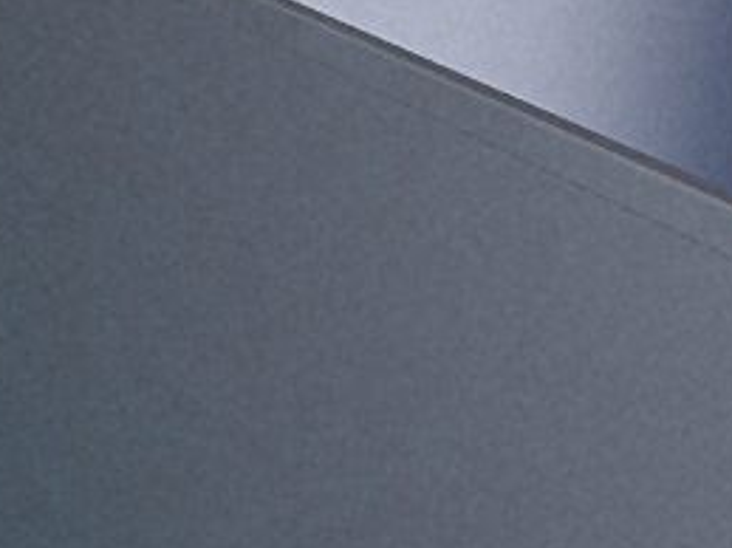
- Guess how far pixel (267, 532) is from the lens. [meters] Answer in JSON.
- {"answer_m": 0.622}
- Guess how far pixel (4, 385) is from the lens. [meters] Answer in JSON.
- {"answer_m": 0.781}
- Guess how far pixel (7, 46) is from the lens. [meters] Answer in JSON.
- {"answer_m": 0.761}
